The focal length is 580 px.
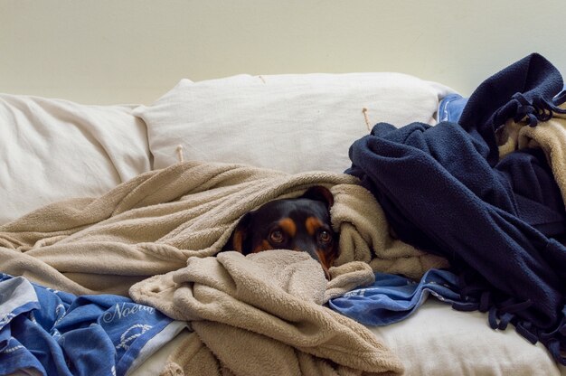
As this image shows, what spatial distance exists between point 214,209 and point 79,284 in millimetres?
335

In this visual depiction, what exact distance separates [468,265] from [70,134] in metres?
1.10

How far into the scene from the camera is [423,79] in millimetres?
1979

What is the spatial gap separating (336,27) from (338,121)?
47 cm

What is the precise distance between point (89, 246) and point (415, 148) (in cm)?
71

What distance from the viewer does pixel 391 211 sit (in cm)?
118

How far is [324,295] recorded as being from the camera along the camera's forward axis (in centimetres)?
101

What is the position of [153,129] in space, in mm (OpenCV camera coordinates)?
(-366, -165, 1633)

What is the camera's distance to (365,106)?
1610mm

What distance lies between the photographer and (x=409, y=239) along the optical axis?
1.16 meters

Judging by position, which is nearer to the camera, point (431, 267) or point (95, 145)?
point (431, 267)

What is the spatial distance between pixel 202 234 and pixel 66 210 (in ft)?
1.31

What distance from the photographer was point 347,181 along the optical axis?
1.30 metres

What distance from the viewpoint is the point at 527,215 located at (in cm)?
108

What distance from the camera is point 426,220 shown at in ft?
3.52

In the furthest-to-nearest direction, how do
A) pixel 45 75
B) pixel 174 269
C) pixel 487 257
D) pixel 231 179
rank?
pixel 45 75
pixel 231 179
pixel 174 269
pixel 487 257

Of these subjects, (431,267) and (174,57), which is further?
(174,57)

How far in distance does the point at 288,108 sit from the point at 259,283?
81 cm

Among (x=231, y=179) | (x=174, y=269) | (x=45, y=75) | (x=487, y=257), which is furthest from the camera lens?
(x=45, y=75)

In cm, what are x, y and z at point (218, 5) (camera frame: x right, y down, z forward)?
(-21, -59, 186)

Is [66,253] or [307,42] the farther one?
[307,42]

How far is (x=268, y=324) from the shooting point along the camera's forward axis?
0.87m

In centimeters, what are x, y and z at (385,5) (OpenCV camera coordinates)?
(34, -60, 191)
